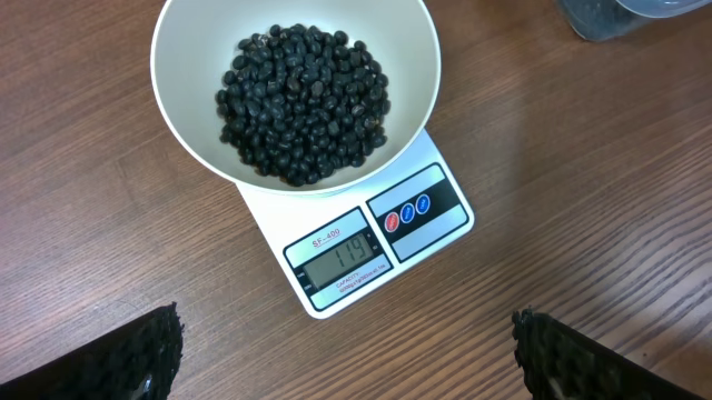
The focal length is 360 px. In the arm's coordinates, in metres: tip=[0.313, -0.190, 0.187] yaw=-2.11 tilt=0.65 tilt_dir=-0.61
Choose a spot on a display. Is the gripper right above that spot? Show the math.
Display: pixel (352, 251)
Going straight down, the gripper lands at: (342, 289)
Error right in the picture ≈ 0.006 m
Error up in the picture ≈ 0.028 m
Picture right, in the arm's axes = (cos(yaw), sin(yaw)) = (cos(-2.11), sin(-2.11)) = (-0.513, -0.858)
Picture up, in the arm's axes = (-sin(yaw), cos(yaw)) = (0.858, -0.513)
Move = error right · picture right + error up · picture up = 0.006 · (-0.513, -0.858) + 0.028 · (0.858, -0.513) = (0.021, -0.020) m
New position = tip + move = (0.313, -0.190) + (0.021, -0.020) = (0.334, -0.210) m
Distance to move = √(0.021² + (-0.020)²) = 0.029 m
Lined up (within 0.02 m)? 0.029 ≥ 0.02, so no
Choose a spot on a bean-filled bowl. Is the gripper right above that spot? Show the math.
Bean-filled bowl: pixel (295, 111)
Going straight down, the gripper lands at: (342, 289)
Error right in the picture ≈ -0.035 m
Error up in the picture ≈ 0.123 m
Picture right, in the arm's axes = (cos(yaw), sin(yaw)) = (cos(-2.11), sin(-2.11)) = (-0.513, -0.858)
Picture up, in the arm's axes = (-sin(yaw), cos(yaw)) = (0.858, -0.513)
Move = error right · picture right + error up · picture up = -0.035 · (-0.513, -0.858) + 0.123 · (0.858, -0.513) = (0.123, -0.033) m
New position = tip + move = (0.313, -0.190) + (0.123, -0.033) = (0.436, -0.223) m
Distance to move = √(0.123² + (-0.033)²) = 0.127 m
Lined up (within 0.02 m)? 0.127 ≥ 0.02, so no
